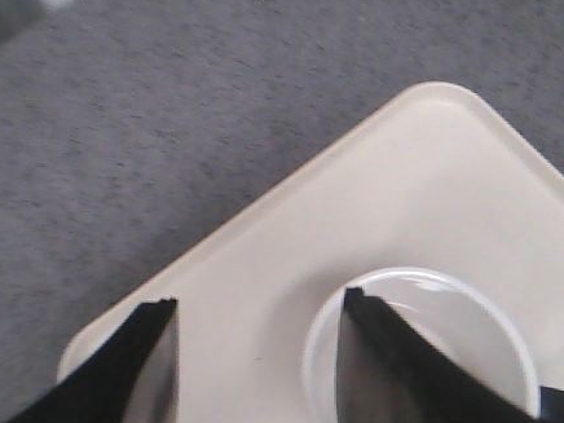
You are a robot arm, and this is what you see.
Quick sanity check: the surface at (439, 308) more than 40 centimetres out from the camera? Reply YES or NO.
NO
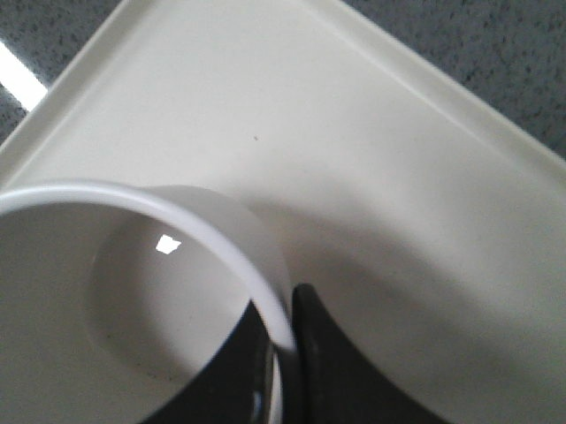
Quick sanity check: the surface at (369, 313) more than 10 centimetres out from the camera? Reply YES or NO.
YES
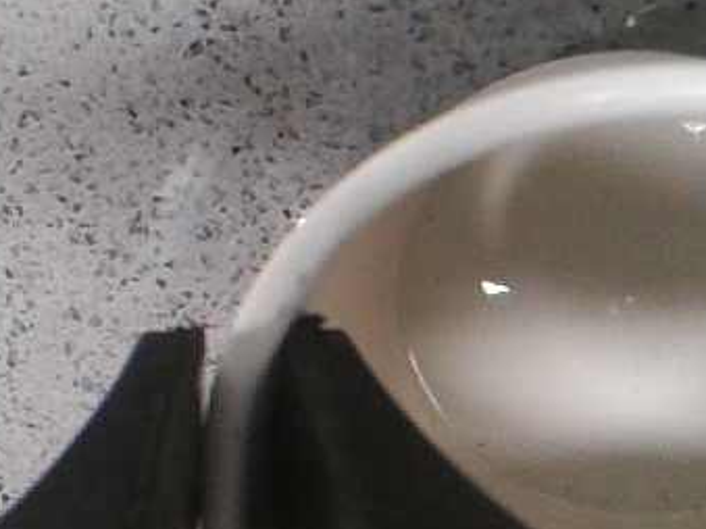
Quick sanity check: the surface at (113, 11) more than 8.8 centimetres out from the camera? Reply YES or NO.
YES
